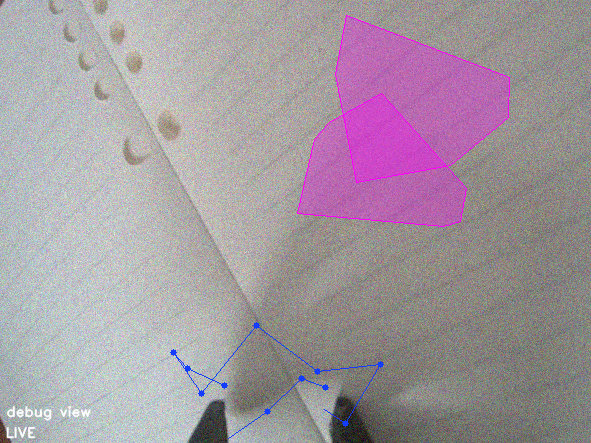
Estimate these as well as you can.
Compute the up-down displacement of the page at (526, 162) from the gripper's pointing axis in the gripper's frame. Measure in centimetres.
6.3 up
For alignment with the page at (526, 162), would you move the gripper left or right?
right
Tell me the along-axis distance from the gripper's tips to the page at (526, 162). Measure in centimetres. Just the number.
0.5
